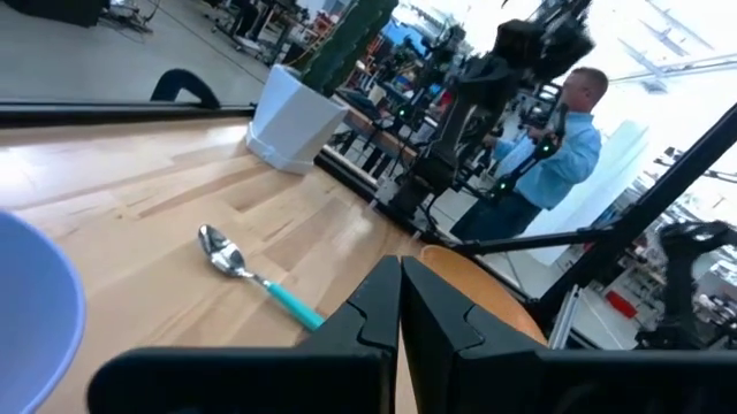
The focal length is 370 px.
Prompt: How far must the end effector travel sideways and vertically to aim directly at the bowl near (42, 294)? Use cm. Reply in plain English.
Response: 16.1 cm to the left and 3.9 cm down, then it's aligned.

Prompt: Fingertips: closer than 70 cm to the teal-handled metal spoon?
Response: Yes

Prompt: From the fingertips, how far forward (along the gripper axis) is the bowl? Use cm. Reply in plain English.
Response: Roughly 4.9 cm ahead of the tips.

